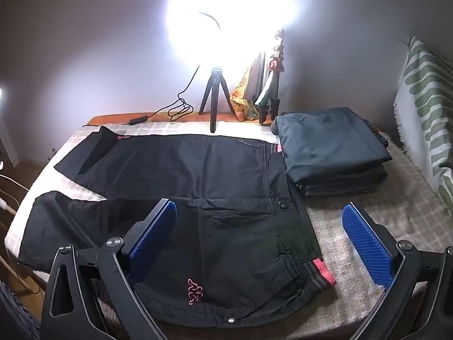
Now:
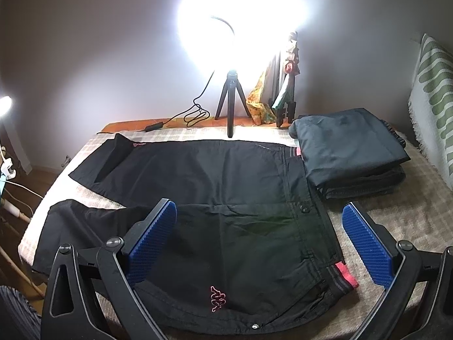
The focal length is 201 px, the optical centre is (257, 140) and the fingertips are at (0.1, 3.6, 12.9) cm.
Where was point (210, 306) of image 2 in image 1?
[188, 299]
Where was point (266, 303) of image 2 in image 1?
[243, 297]
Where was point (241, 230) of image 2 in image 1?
[219, 224]
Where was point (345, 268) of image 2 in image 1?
[323, 265]
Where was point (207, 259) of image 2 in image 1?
[185, 252]
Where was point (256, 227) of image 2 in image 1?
[234, 221]
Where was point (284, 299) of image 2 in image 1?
[261, 294]
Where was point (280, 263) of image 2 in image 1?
[258, 257]
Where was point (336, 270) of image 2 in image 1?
[313, 267]
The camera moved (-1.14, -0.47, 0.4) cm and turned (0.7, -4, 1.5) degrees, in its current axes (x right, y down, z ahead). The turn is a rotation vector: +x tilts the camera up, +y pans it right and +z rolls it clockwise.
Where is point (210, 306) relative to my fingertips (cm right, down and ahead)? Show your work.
Same point in image 1: (188, 299)
Lens distortion: too large to triangulate
Depth ≈ 19.9 cm
Right of the camera ≈ -6.4 cm
Down from the camera ≈ 22.6 cm
Offset = (right, down, depth) - fingertips = (-6.4, 22.6, 19.9) - (0.1, 3.6, 12.9) = (-6.5, 19.0, 7.0) cm
Between the fingers? no
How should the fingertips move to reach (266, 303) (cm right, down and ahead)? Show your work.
Same point in image 1: (243, 297)
Lens distortion: too large to triangulate
Depth ≈ 20.8 cm
Right of the camera ≈ 1.2 cm
Down from the camera ≈ 22.2 cm
Offset = (right, down, depth) - fingertips = (1.2, 22.2, 20.8) - (0.1, 3.6, 12.9) = (1.1, 18.6, 7.9) cm
Between the fingers? no
